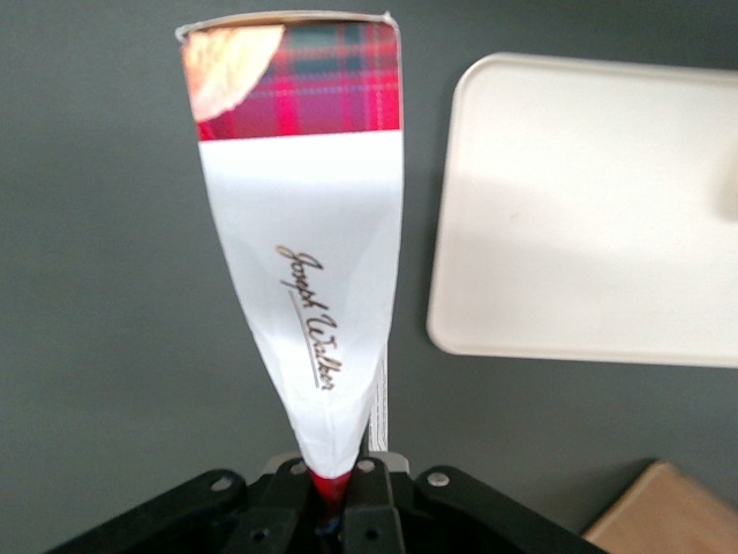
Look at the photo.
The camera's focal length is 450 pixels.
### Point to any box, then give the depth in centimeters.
(303,266), 9.5 centimeters

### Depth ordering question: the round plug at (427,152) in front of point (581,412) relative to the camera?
I can't see the round plug here.

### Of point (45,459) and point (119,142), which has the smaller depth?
Pretty sure it's point (119,142).

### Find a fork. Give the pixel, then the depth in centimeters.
I don't see any fork in this image.

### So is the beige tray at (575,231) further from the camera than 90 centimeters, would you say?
no

